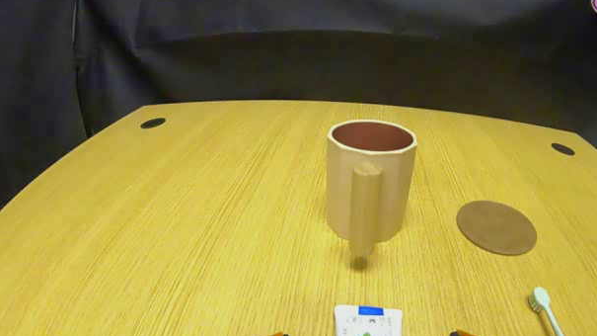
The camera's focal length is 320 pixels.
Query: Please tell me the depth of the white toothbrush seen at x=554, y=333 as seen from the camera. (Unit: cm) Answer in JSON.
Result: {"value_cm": 13.8}
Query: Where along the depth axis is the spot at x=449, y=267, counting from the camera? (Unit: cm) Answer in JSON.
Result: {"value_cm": 22.5}
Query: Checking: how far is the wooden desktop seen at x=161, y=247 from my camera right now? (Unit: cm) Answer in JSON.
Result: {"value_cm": 27.2}
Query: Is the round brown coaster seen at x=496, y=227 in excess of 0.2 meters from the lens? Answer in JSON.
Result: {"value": true}
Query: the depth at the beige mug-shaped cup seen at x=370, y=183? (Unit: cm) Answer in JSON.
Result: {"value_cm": 20.3}
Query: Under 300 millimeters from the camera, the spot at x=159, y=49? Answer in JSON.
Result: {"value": false}
